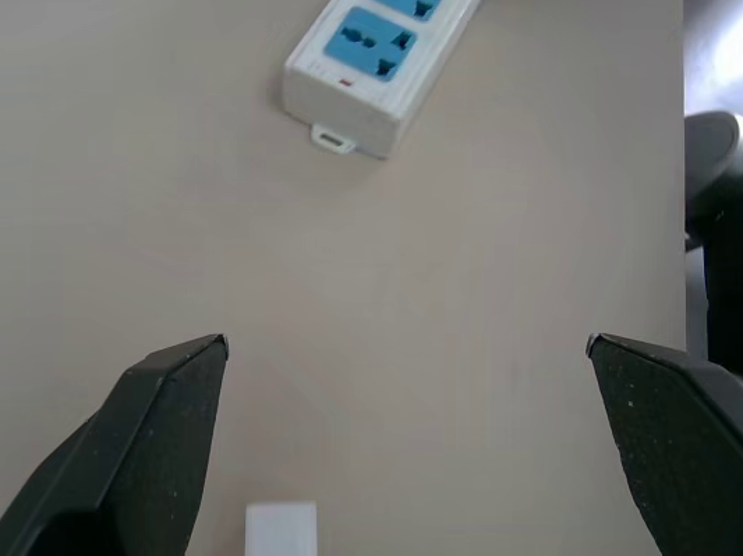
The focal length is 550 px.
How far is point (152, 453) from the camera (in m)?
0.07
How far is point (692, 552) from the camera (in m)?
0.07
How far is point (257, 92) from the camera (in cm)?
26.7
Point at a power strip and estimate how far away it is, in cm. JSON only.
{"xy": [363, 70], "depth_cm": 23.6}
